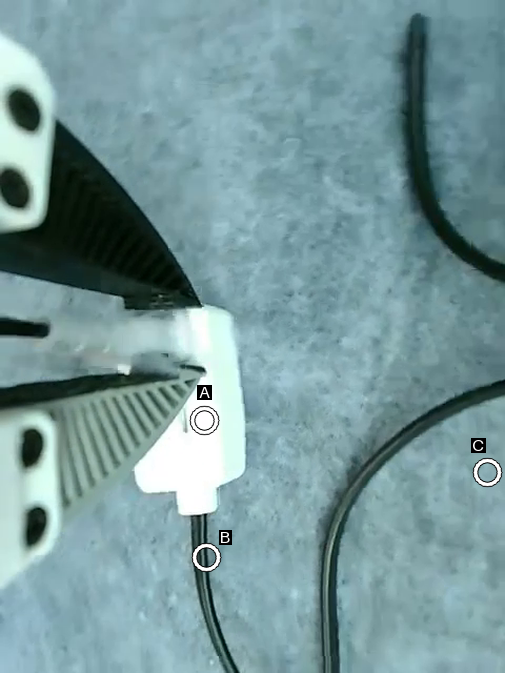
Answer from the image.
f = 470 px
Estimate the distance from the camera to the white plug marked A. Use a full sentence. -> The distance from the camera to the white plug marked A is 13.1 cm.
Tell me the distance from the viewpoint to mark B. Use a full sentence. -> Mark B has a depth from the camera of 13.6 cm.
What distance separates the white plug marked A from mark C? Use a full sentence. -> The distance from the white plug marked A to mark C is 7.0 cm.
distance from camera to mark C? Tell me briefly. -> The camera is separated from mark C by 10.5 cm.
